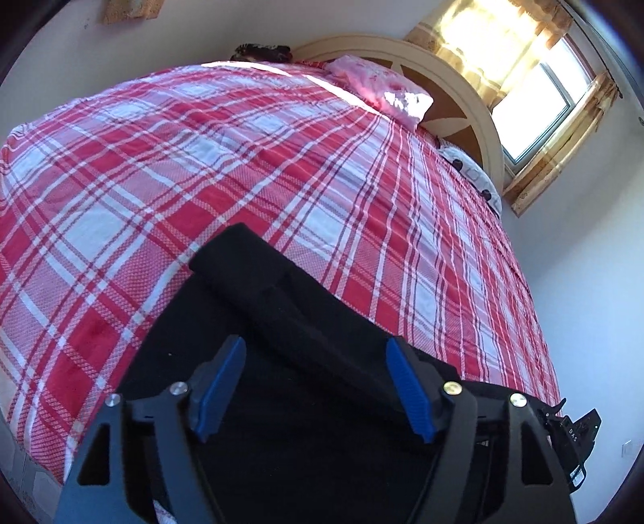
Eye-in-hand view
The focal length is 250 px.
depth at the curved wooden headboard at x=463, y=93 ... 42.4 inches
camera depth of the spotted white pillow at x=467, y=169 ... 46.0 inches
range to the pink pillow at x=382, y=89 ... 35.9 inches
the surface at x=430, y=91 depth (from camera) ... 45.8 inches
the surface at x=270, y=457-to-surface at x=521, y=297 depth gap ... 21.4 inches
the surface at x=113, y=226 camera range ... 5.8 inches
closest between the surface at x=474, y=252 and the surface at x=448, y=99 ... the surface at x=474, y=252
